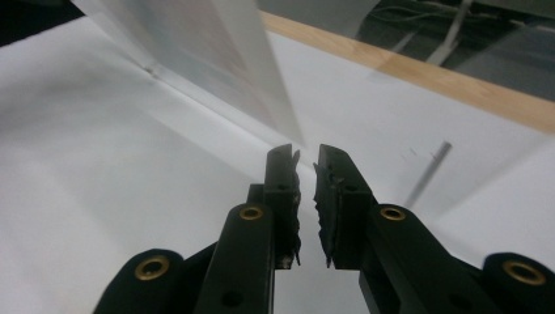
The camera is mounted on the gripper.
### The spot at column 291, row 217 — depth in cm?
7.8 cm

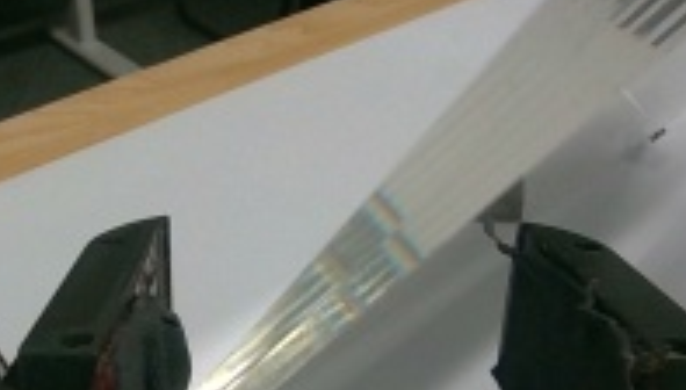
### The spot at column 426, row 67 — depth in cm?
44.4 cm

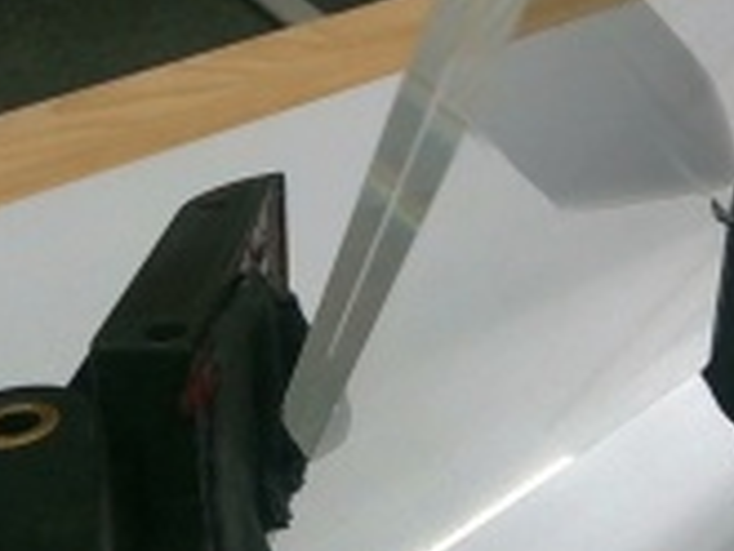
### The spot at column 131, row 108 — depth in cm?
38.3 cm

